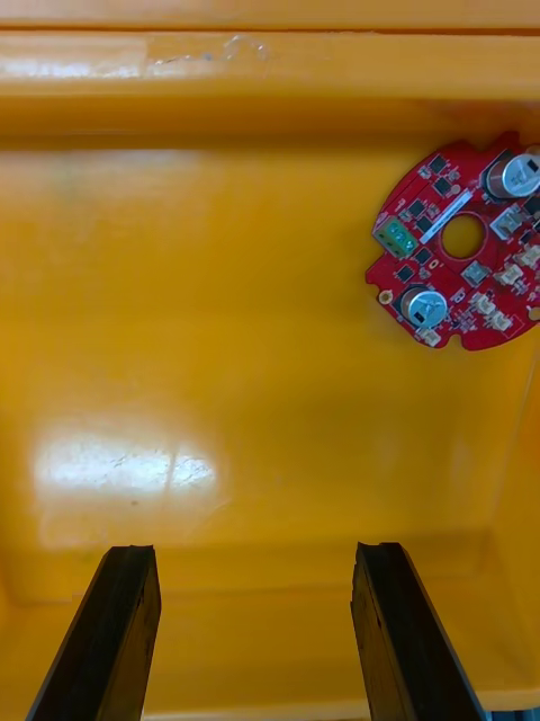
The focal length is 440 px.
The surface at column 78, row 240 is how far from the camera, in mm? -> 192 mm
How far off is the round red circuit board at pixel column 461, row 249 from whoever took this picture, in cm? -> 19.7 cm
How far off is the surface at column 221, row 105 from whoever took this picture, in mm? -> 127 mm
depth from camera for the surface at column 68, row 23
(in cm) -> 11.1 cm
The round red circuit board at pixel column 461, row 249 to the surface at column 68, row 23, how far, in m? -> 0.168 m
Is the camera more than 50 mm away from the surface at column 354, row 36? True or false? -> true
